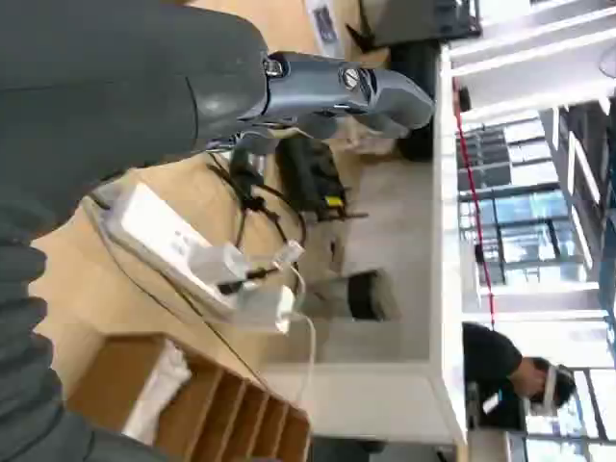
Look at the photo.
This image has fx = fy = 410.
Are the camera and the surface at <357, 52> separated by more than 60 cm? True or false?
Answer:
True.
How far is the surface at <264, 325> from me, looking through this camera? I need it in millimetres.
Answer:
436 mm from the camera.
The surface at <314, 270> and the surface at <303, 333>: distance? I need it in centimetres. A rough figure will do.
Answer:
Around 11 cm.
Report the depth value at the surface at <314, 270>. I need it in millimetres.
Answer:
The surface at <314, 270> sits about 720 mm away.
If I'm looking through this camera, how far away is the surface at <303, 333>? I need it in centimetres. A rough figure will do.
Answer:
66 cm from the camera.
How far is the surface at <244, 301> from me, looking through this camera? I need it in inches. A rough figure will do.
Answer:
About 18 in.
